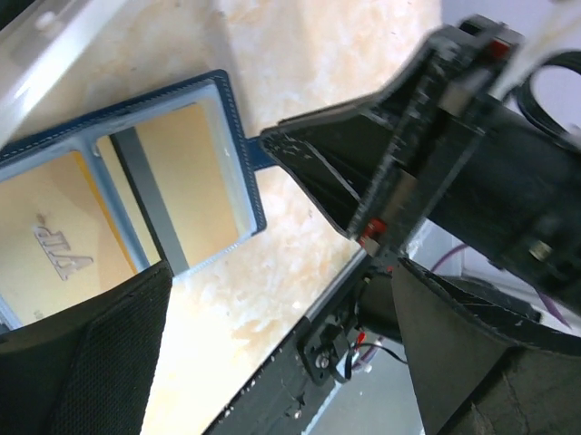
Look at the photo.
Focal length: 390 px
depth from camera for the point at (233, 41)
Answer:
23.3 centimetres
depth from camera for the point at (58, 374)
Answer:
7.2 centimetres
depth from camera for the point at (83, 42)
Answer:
11.4 centimetres
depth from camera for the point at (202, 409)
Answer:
28.0 centimetres
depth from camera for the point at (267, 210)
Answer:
28.8 centimetres
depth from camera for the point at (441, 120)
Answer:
14.8 centimetres
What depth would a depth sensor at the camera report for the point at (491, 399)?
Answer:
7.9 centimetres
